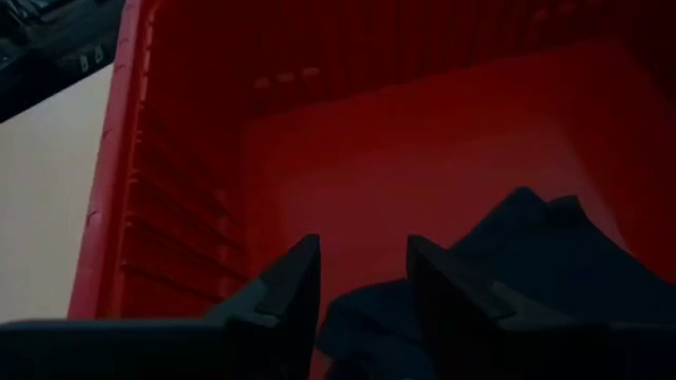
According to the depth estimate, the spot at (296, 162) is 10in from the camera.
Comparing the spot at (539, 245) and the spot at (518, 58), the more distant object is the spot at (518, 58).
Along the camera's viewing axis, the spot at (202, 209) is 7in out.
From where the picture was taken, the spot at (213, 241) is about 7in away.
